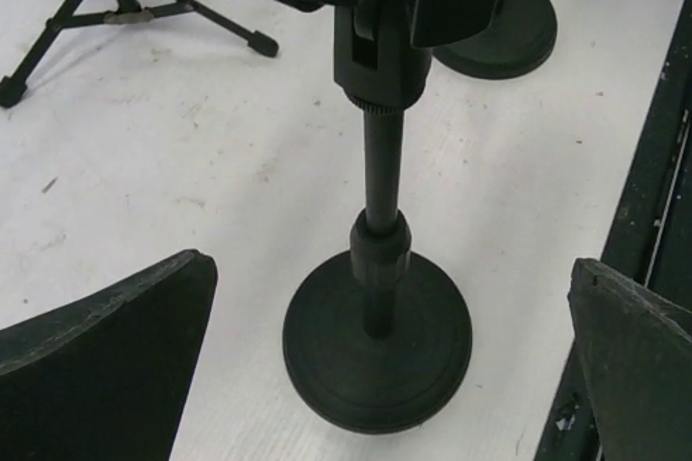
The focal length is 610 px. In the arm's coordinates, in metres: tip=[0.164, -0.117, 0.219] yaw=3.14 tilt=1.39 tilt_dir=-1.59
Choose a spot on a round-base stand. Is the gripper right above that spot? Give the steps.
Round-base stand: pixel (374, 382)
Going straight down, the gripper lands at: (374, 414)
Gap right in the picture: about -0.001 m
Gap up in the picture: about 0.016 m
Picture right, in the arm's axes = (cos(yaw), sin(yaw)) = (cos(3.14), sin(3.14)) = (-1.000, 0.002)
Picture up, in the arm's axes = (-sin(yaw), cos(yaw)) = (-0.002, -1.000)
Move = gap right * picture right + gap up * picture up = -0.001 * (-1.000, 0.002) + 0.016 * (-0.002, -1.000) = (0.001, -0.016) m
Goal = tip + move = (0.164, -0.117) + (0.001, -0.016) = (0.165, -0.133) m
Distance to move = sqrt(0.001^2 + (-0.016)^2) = 0.016 m
Lined up (within 0.02 m)? 0.016 < 0.02, so yes
